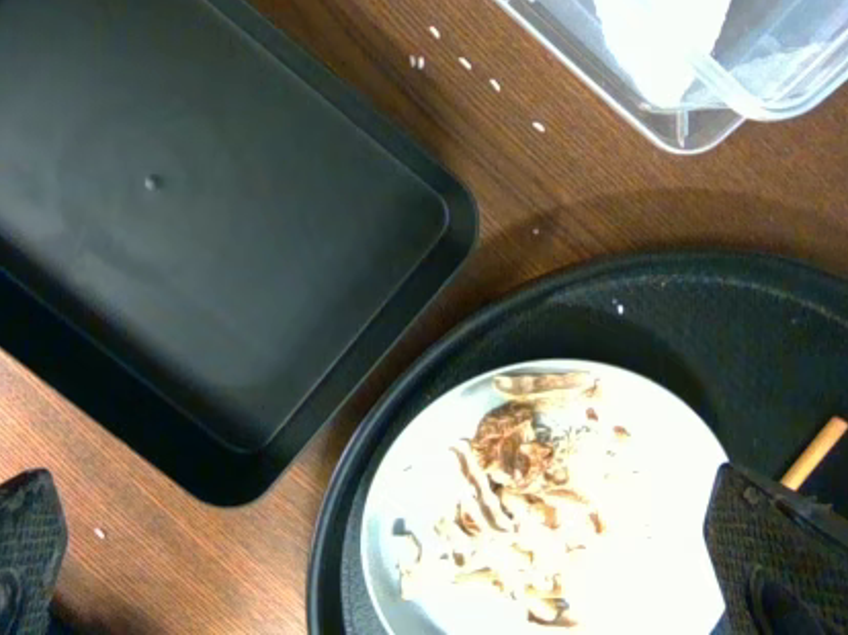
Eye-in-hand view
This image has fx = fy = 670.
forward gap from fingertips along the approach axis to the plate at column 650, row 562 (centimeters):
17
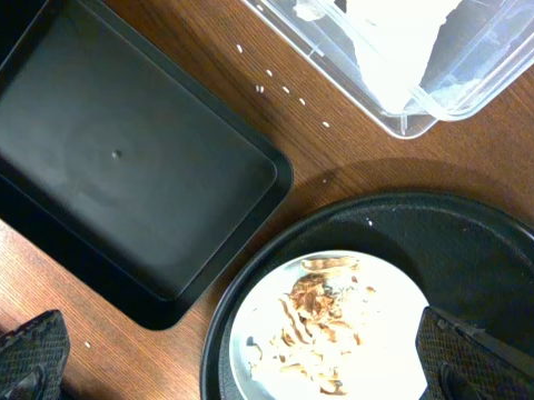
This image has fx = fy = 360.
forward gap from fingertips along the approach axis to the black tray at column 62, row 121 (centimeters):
25
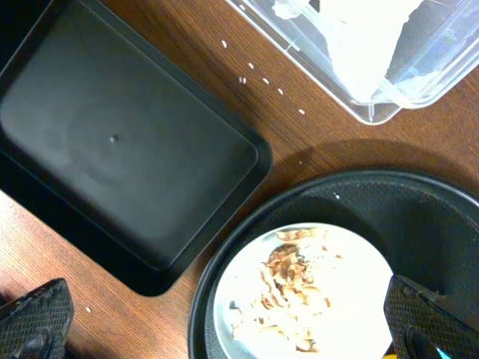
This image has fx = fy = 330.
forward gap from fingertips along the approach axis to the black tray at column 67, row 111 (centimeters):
25
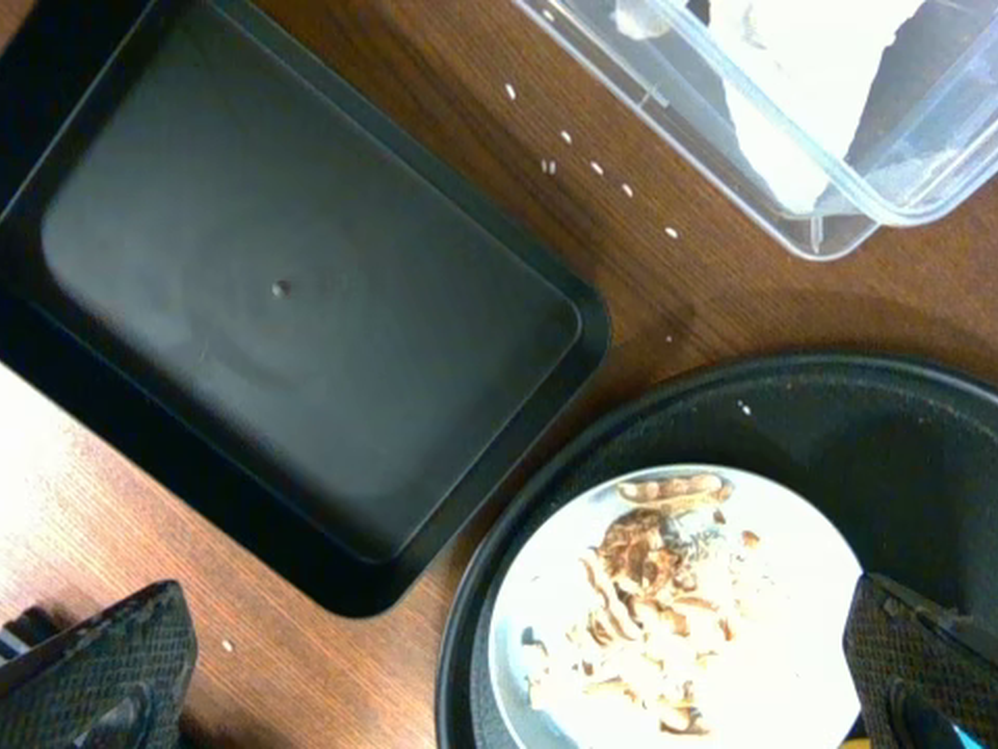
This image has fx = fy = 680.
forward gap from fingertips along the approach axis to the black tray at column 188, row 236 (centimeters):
25
